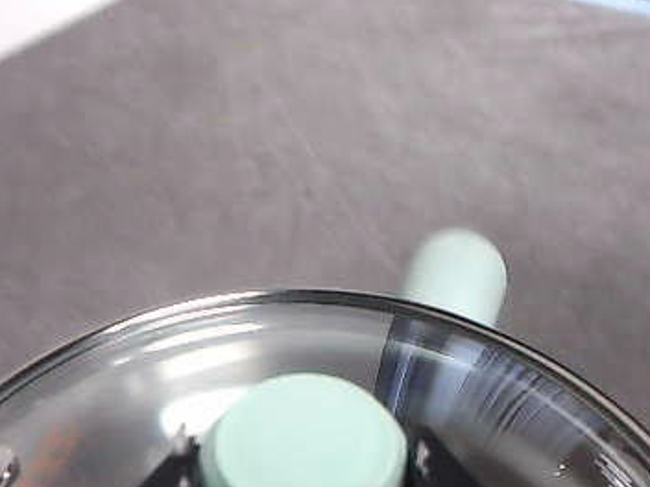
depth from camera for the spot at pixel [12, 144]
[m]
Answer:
0.540 m
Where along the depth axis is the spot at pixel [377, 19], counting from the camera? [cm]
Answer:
70.3 cm
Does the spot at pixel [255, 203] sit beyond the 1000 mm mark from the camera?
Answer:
Nope
